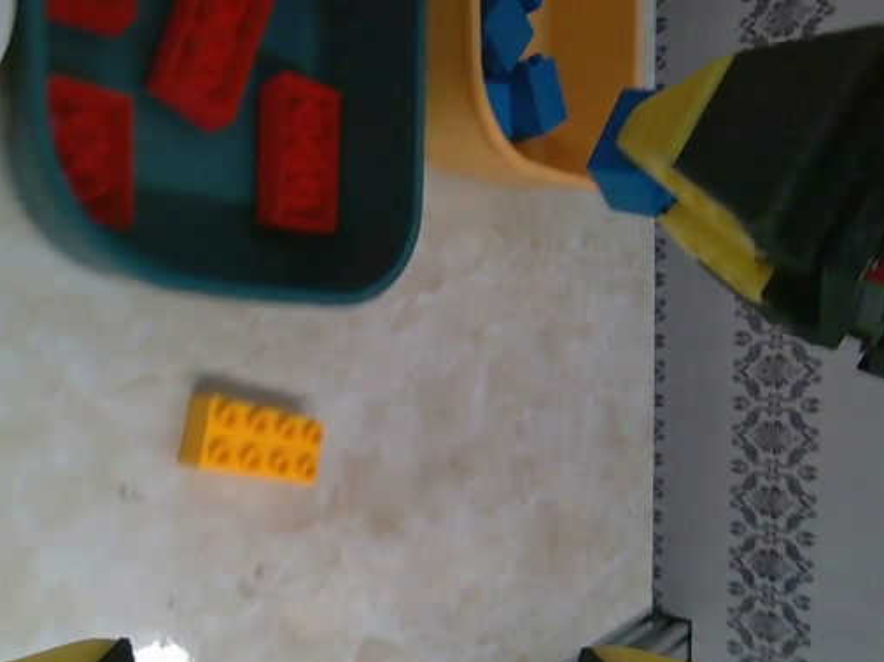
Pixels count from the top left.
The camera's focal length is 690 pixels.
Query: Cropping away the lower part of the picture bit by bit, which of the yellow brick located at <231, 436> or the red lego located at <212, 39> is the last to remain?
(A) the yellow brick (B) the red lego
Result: (B)
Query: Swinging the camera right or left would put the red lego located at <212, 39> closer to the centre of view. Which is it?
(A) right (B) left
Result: (B)
